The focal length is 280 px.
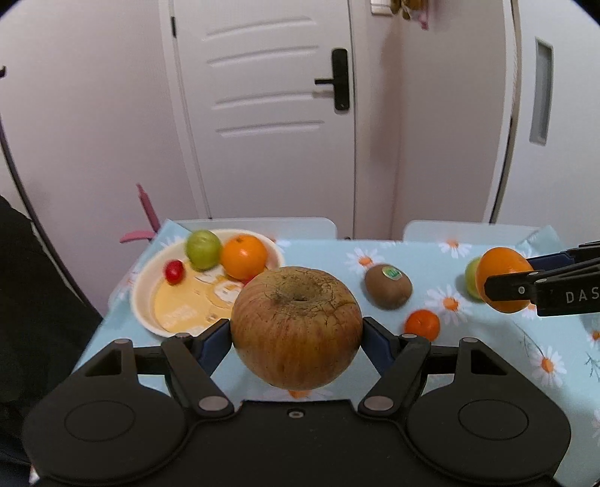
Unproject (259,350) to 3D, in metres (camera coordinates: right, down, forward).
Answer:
(-0.017, 0.041, 0.121)

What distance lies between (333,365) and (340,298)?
0.107 ft

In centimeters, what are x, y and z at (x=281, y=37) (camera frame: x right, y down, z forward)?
(-6.2, -91.9, 88.5)

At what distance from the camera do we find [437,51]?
1.659ft

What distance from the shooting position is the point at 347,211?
1.37m

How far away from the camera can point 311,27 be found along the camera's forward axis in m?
0.84

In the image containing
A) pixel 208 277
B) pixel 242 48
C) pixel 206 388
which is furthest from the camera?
pixel 242 48

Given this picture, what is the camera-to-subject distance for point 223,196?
1.39 meters

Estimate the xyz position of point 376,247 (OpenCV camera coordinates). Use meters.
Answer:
(0.119, -0.018, 0.405)

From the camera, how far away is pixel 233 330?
5.22 inches

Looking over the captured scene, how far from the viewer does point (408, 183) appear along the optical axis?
1003 millimetres

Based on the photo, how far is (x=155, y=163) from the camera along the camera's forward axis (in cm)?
103.6

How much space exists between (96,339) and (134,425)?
1.023ft

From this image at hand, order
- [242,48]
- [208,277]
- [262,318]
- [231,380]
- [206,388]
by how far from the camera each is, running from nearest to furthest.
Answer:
[206,388]
[262,318]
[231,380]
[208,277]
[242,48]

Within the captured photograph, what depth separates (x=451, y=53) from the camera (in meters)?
0.43

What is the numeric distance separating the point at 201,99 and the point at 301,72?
1.554 feet

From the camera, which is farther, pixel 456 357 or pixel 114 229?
pixel 114 229

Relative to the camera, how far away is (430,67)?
1.901ft

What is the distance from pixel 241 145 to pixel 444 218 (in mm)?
953

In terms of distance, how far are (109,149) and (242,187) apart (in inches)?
27.77

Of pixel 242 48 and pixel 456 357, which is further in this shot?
pixel 242 48

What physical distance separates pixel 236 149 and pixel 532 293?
130.4cm

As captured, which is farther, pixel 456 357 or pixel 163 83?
pixel 163 83
